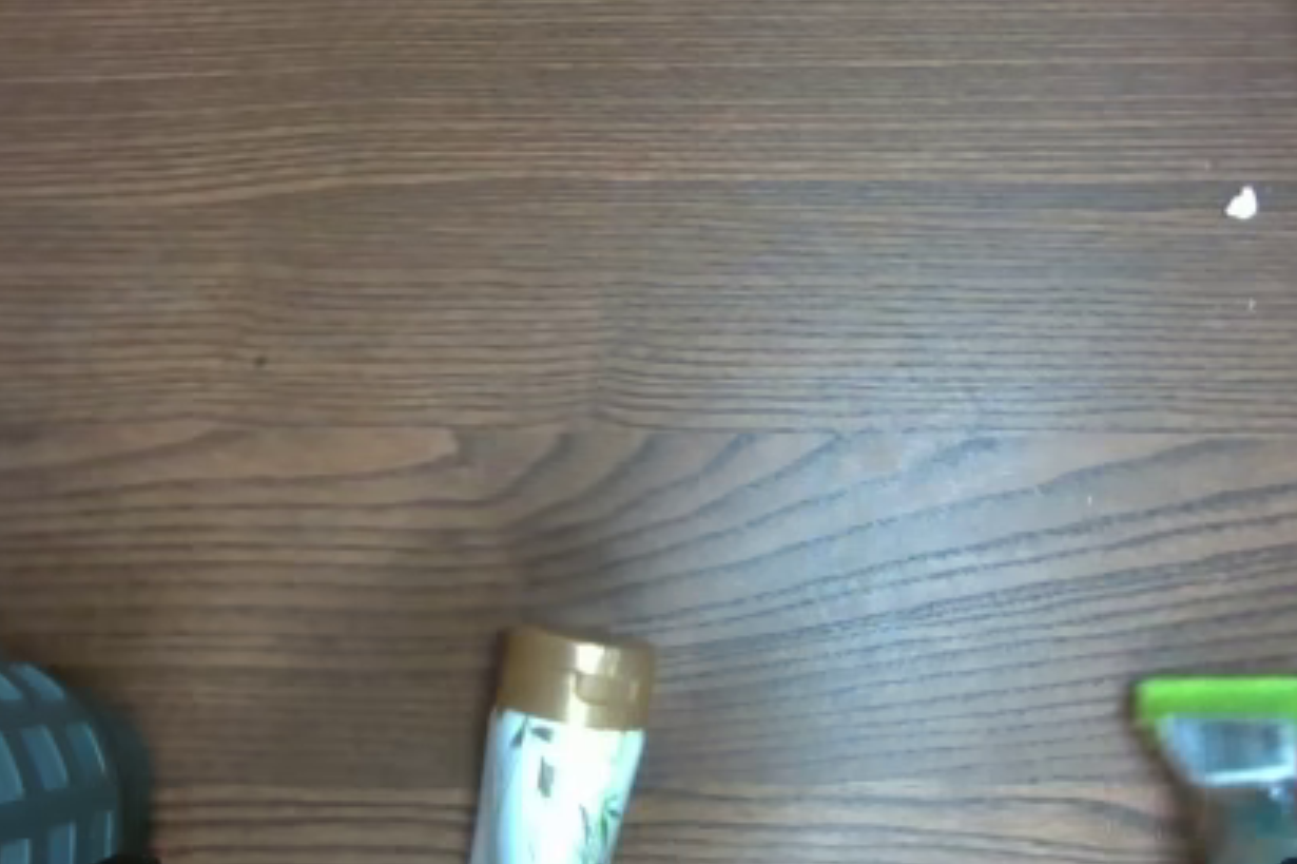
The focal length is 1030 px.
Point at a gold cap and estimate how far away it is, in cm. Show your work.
Location: (577, 675)
Edges: (504, 667), (651, 689)
Apparent size = sqrt((651 - 504)**2 + (689 - 667)**2) = 149 px
Physical size ~ 4.5 cm
Depth = focal length * physical size / apparent size = 1030 * 4.5 / 149 = 31.1 cm
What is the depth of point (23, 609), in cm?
34.6
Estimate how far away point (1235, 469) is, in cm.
35.7
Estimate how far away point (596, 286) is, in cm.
35.7
